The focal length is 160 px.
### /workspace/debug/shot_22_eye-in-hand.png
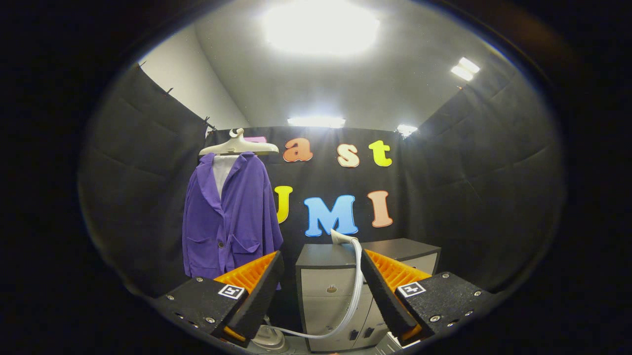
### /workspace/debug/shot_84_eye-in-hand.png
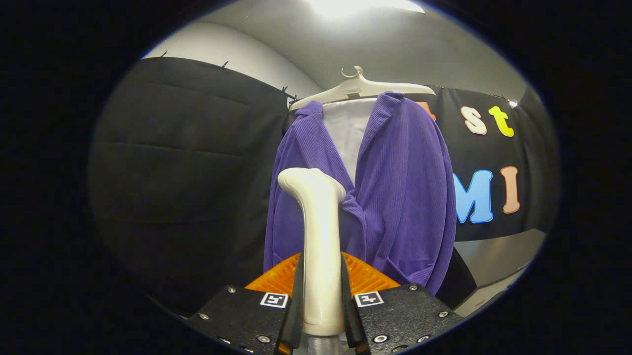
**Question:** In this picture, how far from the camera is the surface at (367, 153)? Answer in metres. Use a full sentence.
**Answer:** In this image, the depth of the surface at (367, 153) is roughly 0.251 m.

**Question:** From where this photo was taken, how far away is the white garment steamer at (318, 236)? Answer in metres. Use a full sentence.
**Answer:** The distance between the lens and the white garment steamer at (318, 236) is 0.122 m.

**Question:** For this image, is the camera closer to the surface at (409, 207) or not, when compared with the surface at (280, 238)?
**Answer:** yes

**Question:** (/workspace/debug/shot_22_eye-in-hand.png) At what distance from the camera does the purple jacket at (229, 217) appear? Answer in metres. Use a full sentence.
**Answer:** The distance from the camera to the purple jacket at (229, 217) is 0.461 m.

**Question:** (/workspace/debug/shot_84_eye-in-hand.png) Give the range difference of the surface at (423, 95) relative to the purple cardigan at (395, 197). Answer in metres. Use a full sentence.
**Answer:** Depth-wise, the surface at (423, 95) exceeds the purple cardigan at (395, 197) by 0.037 m.

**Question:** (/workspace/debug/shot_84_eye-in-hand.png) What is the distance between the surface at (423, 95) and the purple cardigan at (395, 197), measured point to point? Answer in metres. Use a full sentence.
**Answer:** Between the surface at (423, 95) and the purple cardigan at (395, 197), the distance is 0.280 m.

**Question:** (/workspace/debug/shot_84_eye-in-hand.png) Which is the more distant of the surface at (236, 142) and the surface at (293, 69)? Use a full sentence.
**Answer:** Of the surface at (236, 142) and the surface at (293, 69), the more remote from the camera is the surface at (293, 69).

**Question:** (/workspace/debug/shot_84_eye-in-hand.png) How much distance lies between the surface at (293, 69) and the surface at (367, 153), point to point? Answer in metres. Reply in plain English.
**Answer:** Straight-line distance, the surface at (293, 69) to the surface at (367, 153): 2.520 m.

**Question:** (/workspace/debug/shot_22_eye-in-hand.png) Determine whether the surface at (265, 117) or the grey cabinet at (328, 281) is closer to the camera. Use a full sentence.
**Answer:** Of the surface at (265, 117) and the grey cabinet at (328, 281), the lower depth value goes to the grey cabinet at (328, 281).

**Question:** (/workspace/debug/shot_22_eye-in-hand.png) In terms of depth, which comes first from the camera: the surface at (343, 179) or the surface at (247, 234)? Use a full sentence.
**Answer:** Checking the surface at (343, 179) against the surface at (247, 234), the one with less depth is the surface at (247, 234).

